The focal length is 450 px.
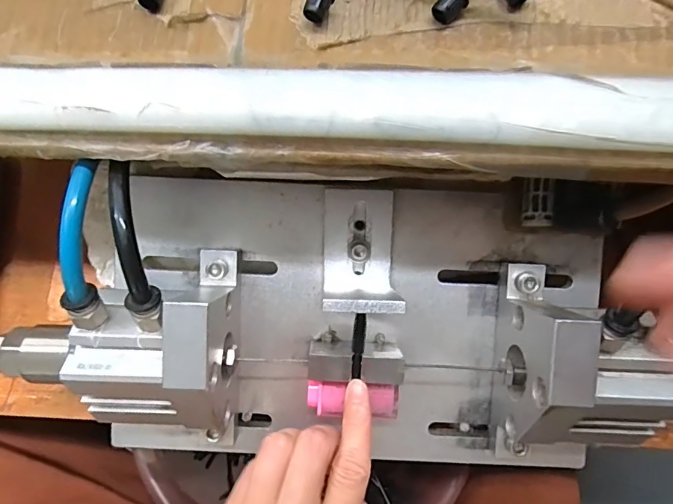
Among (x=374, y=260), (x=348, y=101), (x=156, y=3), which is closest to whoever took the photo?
(x=348, y=101)

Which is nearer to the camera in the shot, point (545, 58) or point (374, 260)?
point (545, 58)

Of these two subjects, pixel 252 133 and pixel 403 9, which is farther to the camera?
pixel 403 9

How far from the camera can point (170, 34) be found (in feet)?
0.636

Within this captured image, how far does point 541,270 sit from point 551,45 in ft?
0.374

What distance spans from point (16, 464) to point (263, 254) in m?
0.284

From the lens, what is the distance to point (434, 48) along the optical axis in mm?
188

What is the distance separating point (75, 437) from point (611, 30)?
48.9 cm

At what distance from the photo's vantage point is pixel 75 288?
189 millimetres

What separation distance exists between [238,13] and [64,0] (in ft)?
0.257

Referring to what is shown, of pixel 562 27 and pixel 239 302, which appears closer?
pixel 562 27

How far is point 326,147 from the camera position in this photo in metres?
0.178

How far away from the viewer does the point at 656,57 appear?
18.2cm

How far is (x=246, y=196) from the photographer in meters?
0.258

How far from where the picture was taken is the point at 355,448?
0.211 meters

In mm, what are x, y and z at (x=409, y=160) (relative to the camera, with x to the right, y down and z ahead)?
(28, -36, 178)

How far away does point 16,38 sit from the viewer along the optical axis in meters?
0.197

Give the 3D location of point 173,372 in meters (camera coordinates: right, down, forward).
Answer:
(-0.070, 0.052, 0.193)

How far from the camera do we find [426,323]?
10.30 inches

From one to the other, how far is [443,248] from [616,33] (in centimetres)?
12.5

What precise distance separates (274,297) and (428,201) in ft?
0.340

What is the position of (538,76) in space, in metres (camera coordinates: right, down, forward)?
(0.074, -0.064, 0.168)

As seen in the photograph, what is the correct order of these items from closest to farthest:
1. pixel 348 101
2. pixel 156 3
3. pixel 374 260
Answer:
pixel 348 101, pixel 156 3, pixel 374 260
